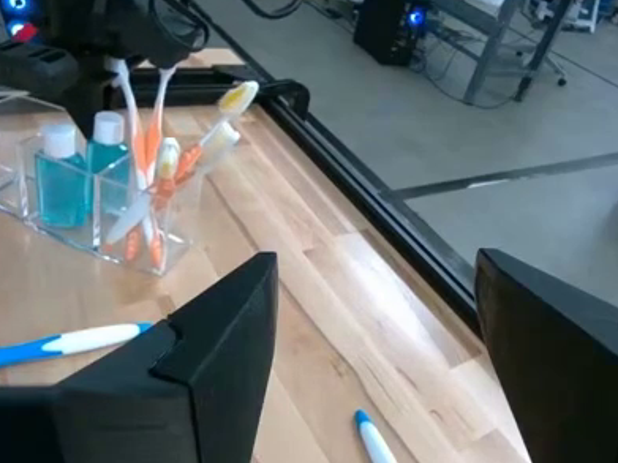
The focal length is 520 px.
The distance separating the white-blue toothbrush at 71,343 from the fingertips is 0.308 meters.
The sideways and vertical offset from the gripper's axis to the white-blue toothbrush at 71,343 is 0.187 meters left and 0.160 meters down.
